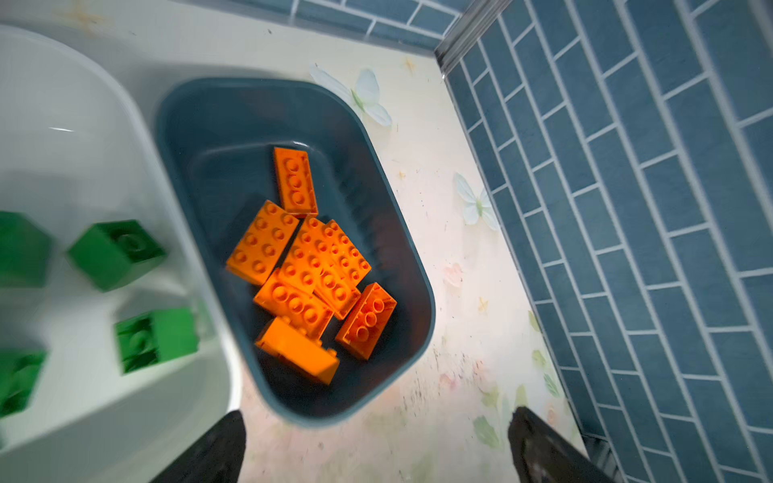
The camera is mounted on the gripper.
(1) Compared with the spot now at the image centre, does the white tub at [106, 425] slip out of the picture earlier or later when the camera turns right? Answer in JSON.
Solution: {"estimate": "earlier"}
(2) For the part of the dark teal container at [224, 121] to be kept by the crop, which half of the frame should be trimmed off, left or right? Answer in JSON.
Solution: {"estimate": "right"}
